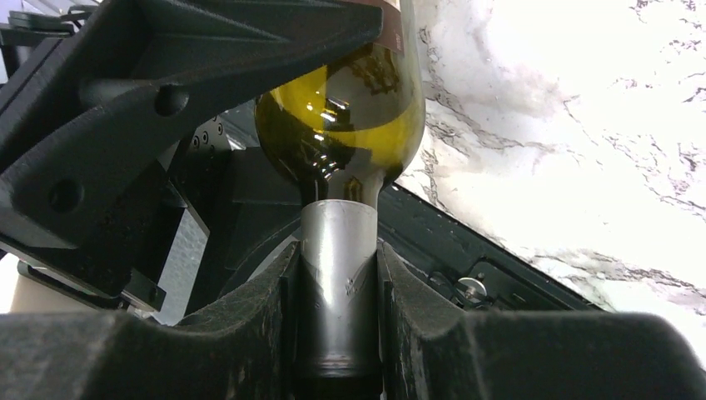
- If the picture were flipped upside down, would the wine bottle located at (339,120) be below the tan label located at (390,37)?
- no
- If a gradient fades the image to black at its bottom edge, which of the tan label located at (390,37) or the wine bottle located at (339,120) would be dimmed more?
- the wine bottle
